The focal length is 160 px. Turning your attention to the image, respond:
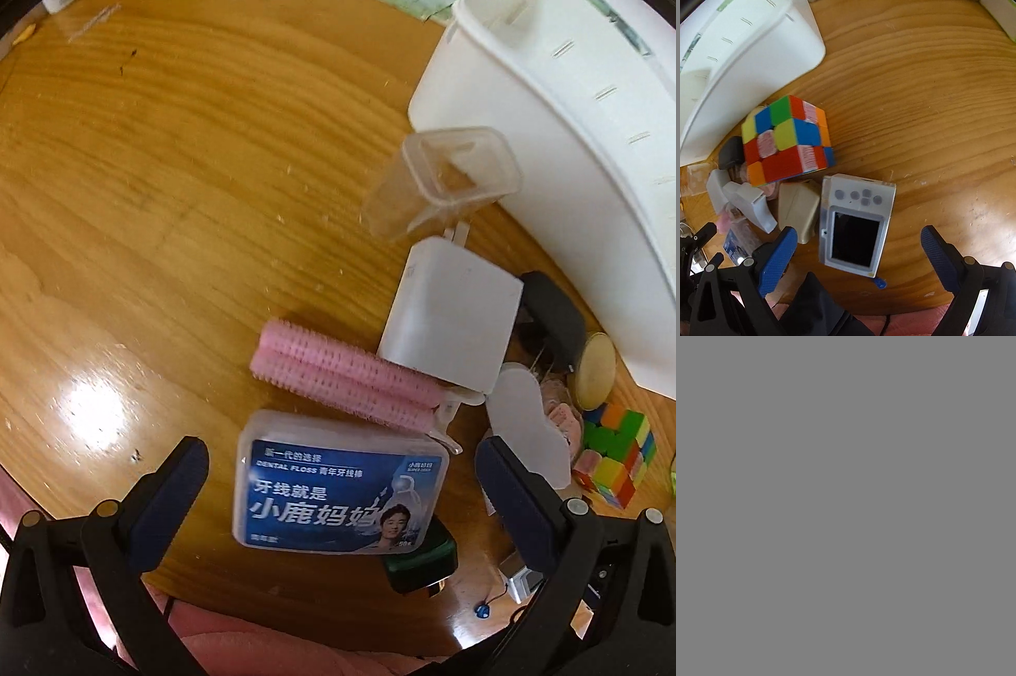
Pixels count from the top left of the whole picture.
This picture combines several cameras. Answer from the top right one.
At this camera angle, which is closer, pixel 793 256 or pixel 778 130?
pixel 778 130

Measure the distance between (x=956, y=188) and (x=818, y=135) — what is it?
0.411 ft

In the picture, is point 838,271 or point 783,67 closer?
point 783,67

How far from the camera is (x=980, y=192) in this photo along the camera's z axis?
0.11 metres

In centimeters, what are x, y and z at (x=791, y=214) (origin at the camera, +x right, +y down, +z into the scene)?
(-5.1, 4.0, 13.3)

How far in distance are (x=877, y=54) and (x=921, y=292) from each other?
26.2 cm

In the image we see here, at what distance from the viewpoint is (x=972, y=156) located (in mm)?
110

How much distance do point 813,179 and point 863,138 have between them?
0.194 feet

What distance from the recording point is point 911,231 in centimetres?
12.9

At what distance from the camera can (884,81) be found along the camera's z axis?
0.410 feet

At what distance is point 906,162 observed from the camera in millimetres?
126

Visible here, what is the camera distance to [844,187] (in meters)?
0.12

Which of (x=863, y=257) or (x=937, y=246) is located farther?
(x=863, y=257)

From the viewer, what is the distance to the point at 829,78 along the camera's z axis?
0.14 meters

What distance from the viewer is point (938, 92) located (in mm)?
114

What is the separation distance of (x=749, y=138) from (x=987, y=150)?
0.20m

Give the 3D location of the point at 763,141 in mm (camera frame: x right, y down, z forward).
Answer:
(-59, -20, 100)
